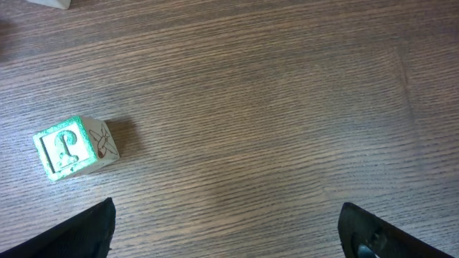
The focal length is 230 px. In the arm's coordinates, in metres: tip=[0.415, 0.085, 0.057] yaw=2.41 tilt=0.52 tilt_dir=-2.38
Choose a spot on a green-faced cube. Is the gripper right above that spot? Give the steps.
Green-faced cube: pixel (75, 146)
Spot straight below the gripper: (223, 187)
Offset right in the picture ≈ -0.086 m
Offset up in the picture ≈ 0.028 m
Picture right, in the arm's axes = (cos(yaw), sin(yaw)) = (cos(2.41), sin(2.41)) = (-0.744, 0.668)
Picture up, in the arm's axes = (-sin(yaw), cos(yaw)) = (-0.668, -0.744)
Move = offset right × picture right + offset up × picture up = -0.086 × (-0.744, 0.668) + 0.028 × (-0.668, -0.744) = (0.045, -0.078) m
Goal = tip + move = (0.415, 0.085) + (0.045, -0.078) = (0.460, 0.007) m
Distance to move = √(0.045² + (-0.078)²) = 0.090 m
Lined up (within 0.02 m)? 0.090 ≥ 0.02, so no
